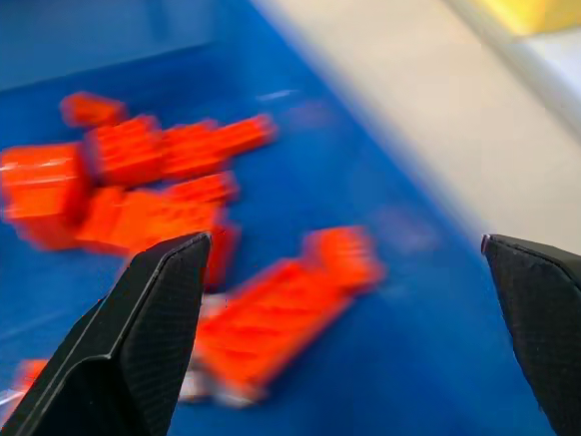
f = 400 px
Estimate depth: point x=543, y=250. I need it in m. 0.082 m
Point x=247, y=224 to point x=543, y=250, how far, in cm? 14.4 cm
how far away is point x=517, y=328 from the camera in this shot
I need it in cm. 8.6 cm
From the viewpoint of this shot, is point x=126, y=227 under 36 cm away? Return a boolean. True
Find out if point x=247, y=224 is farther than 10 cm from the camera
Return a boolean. True
